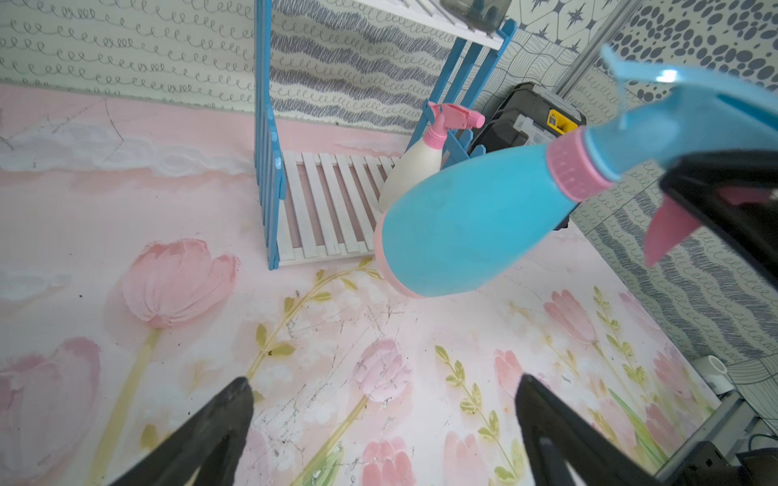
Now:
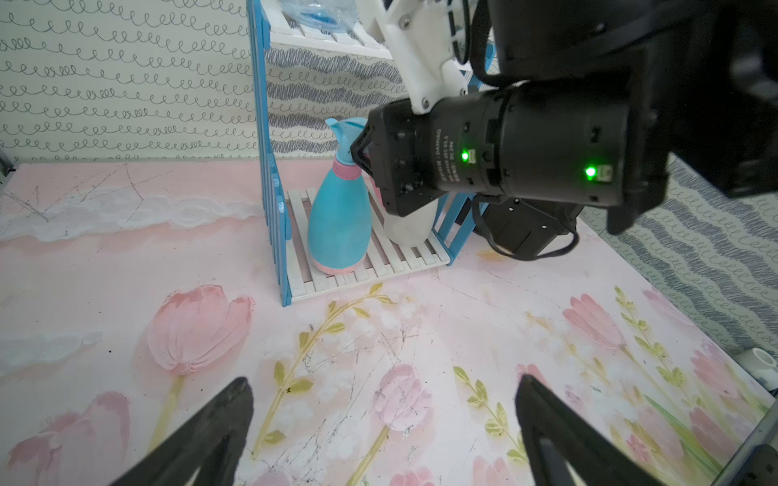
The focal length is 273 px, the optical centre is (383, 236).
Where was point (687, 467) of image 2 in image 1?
[637, 455]
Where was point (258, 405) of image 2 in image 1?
[237, 365]
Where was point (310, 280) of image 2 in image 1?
[300, 245]
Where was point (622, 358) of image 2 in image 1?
[592, 353]
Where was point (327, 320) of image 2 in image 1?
[314, 288]
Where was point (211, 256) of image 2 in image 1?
[196, 209]
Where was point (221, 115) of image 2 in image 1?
[215, 59]
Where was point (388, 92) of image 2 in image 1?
[397, 61]
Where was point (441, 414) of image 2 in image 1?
[420, 389]
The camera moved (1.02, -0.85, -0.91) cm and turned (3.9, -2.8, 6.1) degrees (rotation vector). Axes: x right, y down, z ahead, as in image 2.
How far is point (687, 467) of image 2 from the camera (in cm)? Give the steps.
In image 1: (637, 455)
Lens distortion: small, but non-square pixels can throw off triangulation
Depth ≈ 35.9 cm
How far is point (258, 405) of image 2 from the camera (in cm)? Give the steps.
In image 1: (237, 365)
Lens distortion: small, but non-square pixels can throw off triangulation
Depth ≈ 29.3 cm
